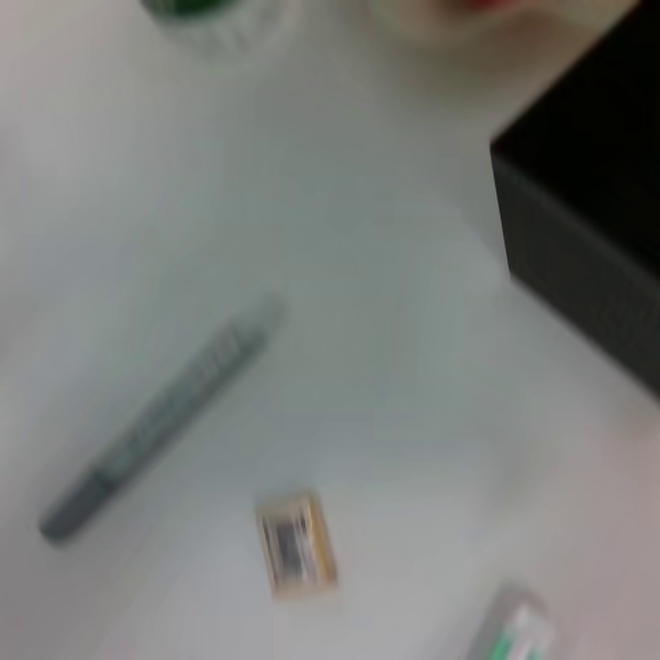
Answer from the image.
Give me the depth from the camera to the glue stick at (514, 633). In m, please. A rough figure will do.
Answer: 0.27 m.
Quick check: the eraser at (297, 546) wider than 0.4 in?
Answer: Yes.
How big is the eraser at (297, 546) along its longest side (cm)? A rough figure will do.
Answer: 4 cm.
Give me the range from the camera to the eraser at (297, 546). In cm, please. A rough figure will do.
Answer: 29 cm.
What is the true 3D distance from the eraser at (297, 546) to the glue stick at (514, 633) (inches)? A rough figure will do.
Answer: 3 in.
